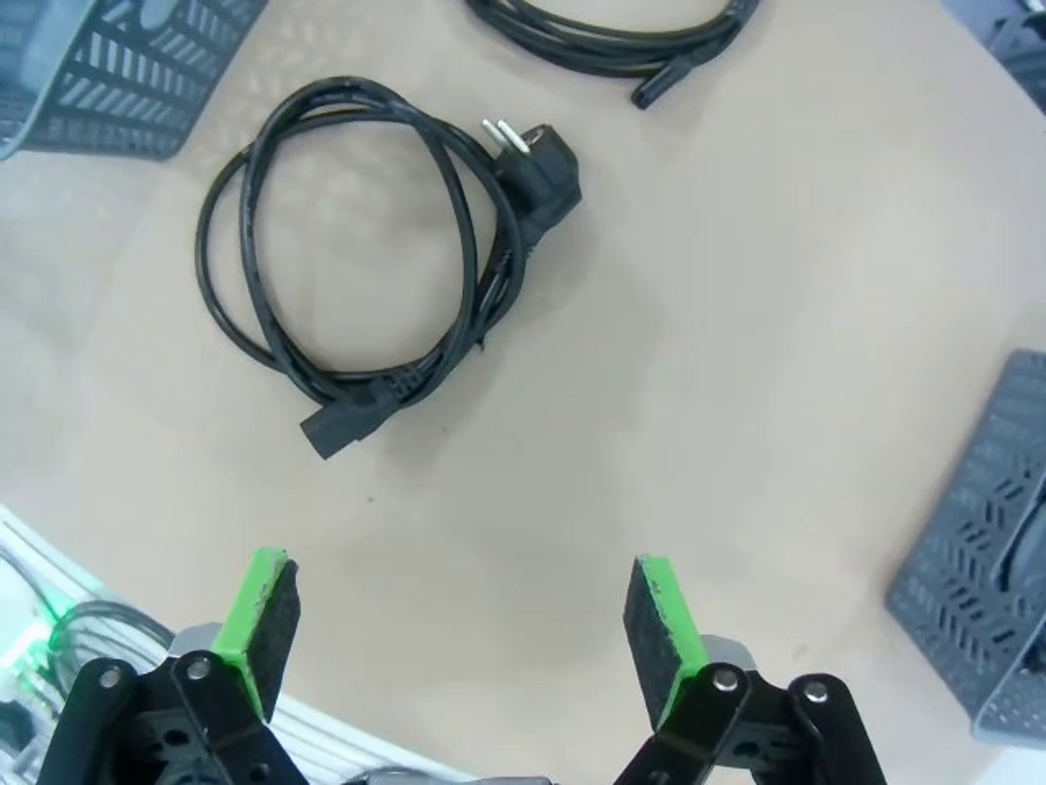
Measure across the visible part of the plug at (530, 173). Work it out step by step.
Real size: about 3.5 cm
Endpoints: (503, 186), (575, 154)
Size in the image = sqrt((575 - 503)^2 + (186 - 154)^2) = 79 px
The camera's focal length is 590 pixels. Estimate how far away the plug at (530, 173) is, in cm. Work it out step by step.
Distance from the camera = focal length * real size / size in the image = 590 * 3.5 / 79 = 26.1 cm
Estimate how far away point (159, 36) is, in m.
0.181
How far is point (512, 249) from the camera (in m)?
0.262
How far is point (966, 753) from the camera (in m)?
0.354
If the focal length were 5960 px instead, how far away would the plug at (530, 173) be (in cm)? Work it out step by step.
Distance from the camera = focal length * real size / size in the image = 5960 * 3.5 / 79 = 264.1 cm
